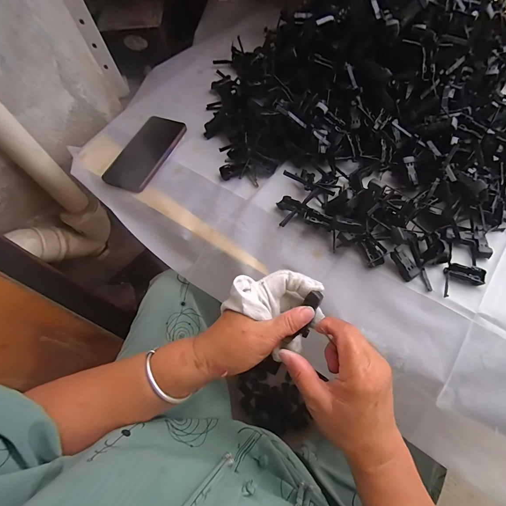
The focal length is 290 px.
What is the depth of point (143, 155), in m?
0.516
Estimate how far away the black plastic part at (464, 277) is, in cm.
39.3
